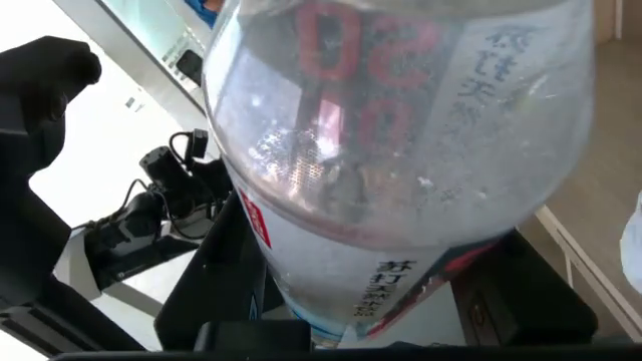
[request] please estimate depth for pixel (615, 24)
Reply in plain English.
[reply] Pixel (615, 24) has a depth from the camera of 67.4cm.
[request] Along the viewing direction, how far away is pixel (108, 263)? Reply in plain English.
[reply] The distance between the lens and pixel (108, 263) is 59.8cm.
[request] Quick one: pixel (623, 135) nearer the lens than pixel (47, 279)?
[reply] no
